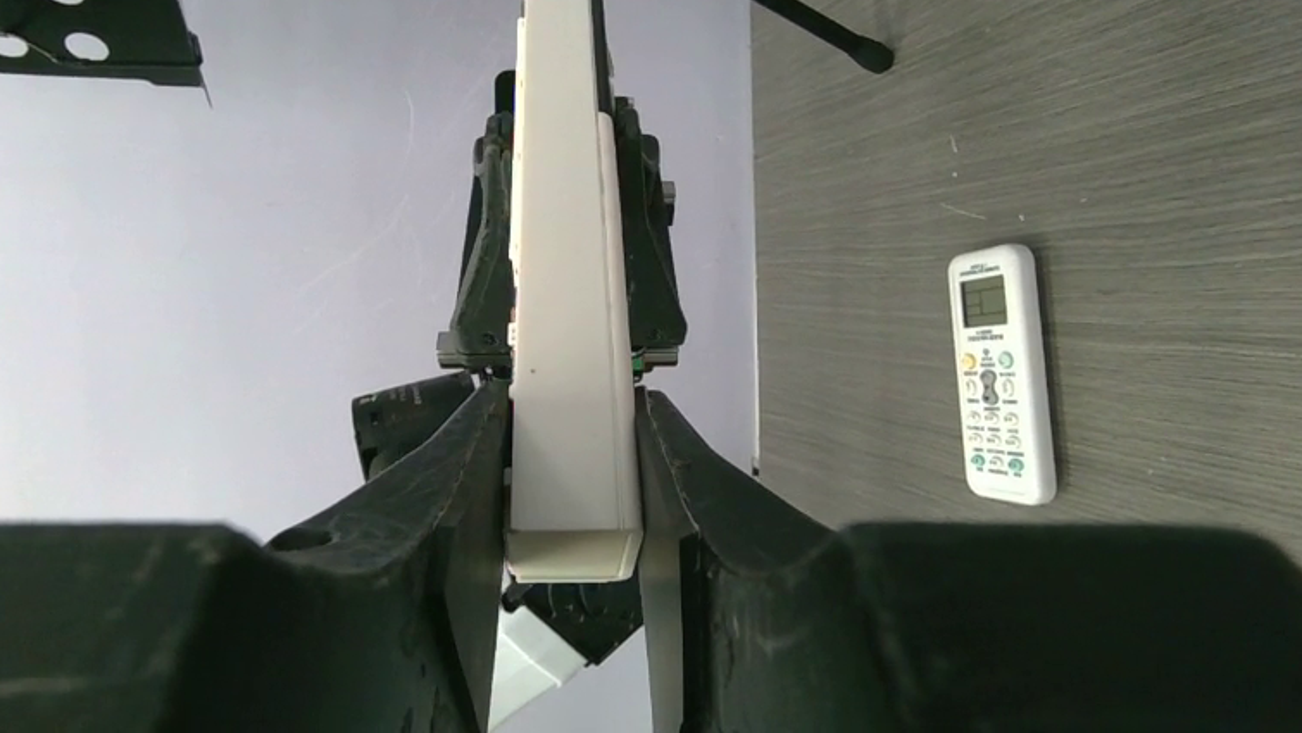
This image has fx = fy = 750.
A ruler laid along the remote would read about 13.1 cm.
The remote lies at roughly 38.4 cm from the camera.
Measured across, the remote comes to 4.4 cm.
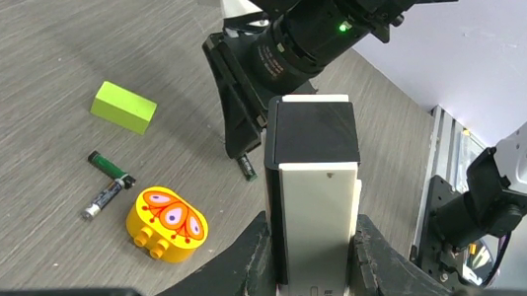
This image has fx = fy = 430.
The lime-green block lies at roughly 38.7 cm from the camera.
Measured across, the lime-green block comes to 3.2 cm.
